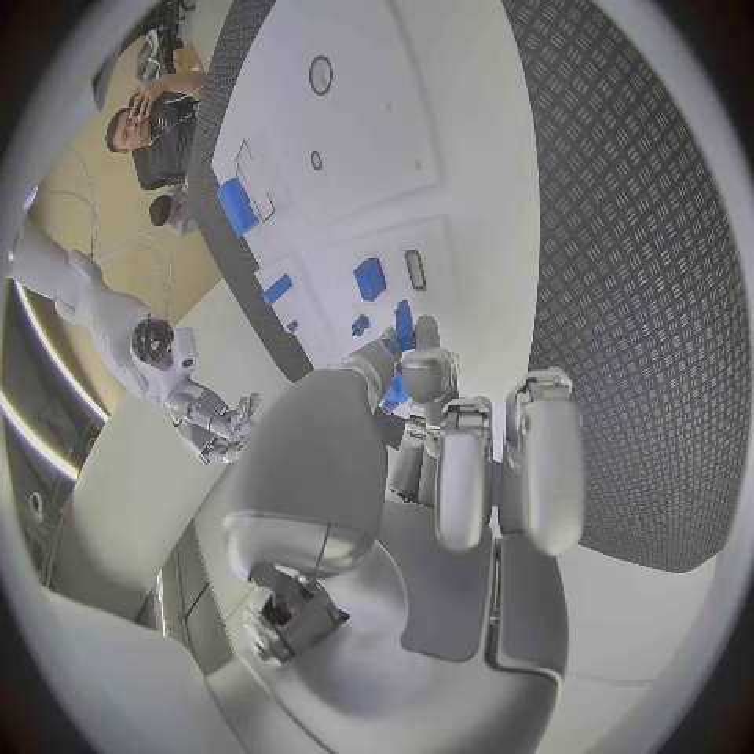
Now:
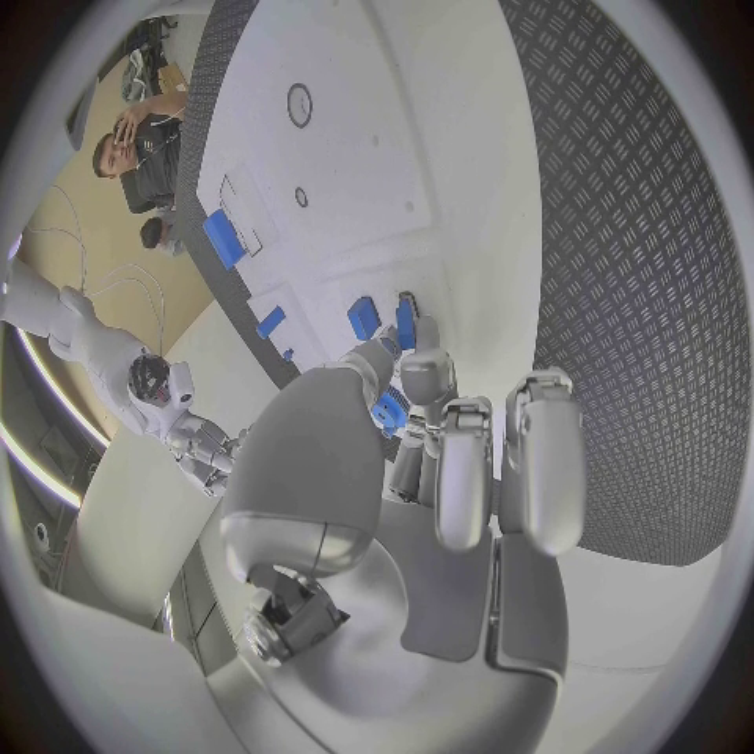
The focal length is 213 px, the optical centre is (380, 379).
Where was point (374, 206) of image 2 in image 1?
[385, 166]
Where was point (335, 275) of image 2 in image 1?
[344, 238]
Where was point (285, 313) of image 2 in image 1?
[291, 281]
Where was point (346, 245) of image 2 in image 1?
[356, 206]
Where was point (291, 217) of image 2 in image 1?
[305, 181]
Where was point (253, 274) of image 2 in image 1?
[263, 243]
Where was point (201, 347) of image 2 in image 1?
[206, 326]
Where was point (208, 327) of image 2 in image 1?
[213, 306]
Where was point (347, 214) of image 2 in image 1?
[360, 175]
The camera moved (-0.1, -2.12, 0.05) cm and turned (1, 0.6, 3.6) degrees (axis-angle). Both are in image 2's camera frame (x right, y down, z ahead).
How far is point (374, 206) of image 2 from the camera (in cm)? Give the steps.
Match in image 1: (385, 166)
Lens distortion: too large to triangulate
Depth ≈ 9.9 cm
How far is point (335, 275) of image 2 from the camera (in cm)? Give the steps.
Match in image 1: (344, 238)
Lens distortion: too large to triangulate
Depth ≈ 15.8 cm
